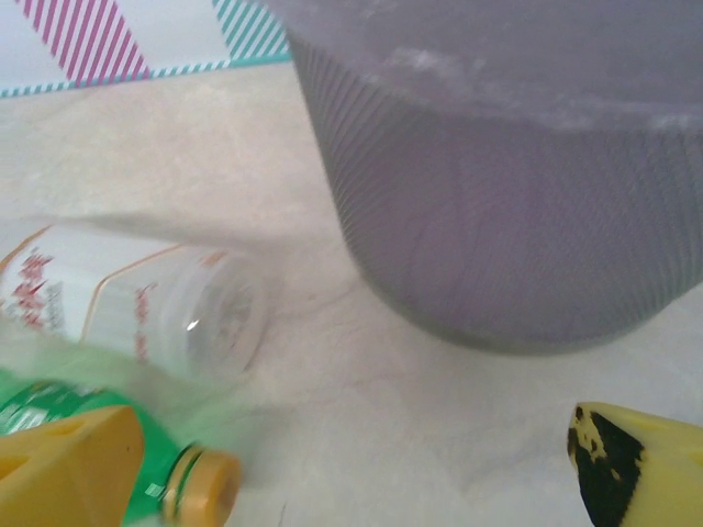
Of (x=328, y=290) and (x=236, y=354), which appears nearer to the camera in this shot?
(x=236, y=354)

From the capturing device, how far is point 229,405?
0.228 m

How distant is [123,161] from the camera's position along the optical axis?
351 mm

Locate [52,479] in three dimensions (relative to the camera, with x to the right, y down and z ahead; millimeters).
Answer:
(-46, 34, 67)

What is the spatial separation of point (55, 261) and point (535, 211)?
215mm

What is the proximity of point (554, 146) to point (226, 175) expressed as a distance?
0.273 meters

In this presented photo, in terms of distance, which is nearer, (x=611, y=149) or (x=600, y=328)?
(x=611, y=149)

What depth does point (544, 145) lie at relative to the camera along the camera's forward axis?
0.321 feet

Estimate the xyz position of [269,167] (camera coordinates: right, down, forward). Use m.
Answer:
(-0.058, -0.074, 0.329)

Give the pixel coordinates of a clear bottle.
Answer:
(144, 302)

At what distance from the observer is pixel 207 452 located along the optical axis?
6.95 inches

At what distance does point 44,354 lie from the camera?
256mm

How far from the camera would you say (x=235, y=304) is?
213mm

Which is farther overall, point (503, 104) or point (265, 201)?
point (265, 201)

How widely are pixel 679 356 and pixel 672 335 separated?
0.45 inches

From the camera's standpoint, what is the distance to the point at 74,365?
25.0cm

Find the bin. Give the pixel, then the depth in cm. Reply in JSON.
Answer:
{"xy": [505, 187], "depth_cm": 11.8}

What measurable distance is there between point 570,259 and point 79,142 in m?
0.397

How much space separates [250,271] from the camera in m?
0.222
